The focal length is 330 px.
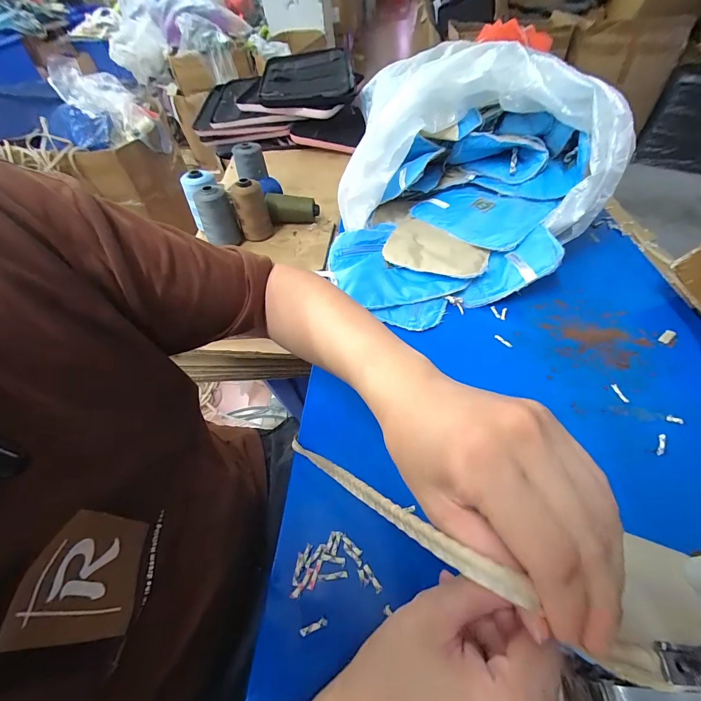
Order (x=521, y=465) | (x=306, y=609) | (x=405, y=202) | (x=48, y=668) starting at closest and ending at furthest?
(x=521, y=465)
(x=48, y=668)
(x=306, y=609)
(x=405, y=202)

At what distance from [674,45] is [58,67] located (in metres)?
2.851

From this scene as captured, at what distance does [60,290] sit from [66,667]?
0.229 m

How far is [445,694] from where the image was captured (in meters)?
0.139

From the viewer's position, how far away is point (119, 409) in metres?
0.263

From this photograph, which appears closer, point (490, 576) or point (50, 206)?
point (490, 576)

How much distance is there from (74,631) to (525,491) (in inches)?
11.48

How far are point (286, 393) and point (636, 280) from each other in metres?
0.780

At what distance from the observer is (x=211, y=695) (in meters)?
0.314

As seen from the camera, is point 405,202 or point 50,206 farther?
point 405,202

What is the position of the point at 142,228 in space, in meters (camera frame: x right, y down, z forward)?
(-0.162, -0.097, 0.267)

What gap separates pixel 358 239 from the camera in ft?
1.837

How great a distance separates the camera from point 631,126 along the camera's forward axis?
42.9 cm

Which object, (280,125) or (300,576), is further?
(280,125)

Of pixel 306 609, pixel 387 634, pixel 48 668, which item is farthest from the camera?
pixel 306 609

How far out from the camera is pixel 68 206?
8.80 inches

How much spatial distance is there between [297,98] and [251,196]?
451 millimetres

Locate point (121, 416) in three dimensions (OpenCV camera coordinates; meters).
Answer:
(-0.175, 0.050, 0.264)

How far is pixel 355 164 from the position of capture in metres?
0.549

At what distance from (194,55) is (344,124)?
1844mm

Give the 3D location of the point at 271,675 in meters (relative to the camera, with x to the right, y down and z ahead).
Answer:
(-0.061, 0.253, 0.267)

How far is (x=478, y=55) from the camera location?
1.523 ft

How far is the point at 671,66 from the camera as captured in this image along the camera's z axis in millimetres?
1690
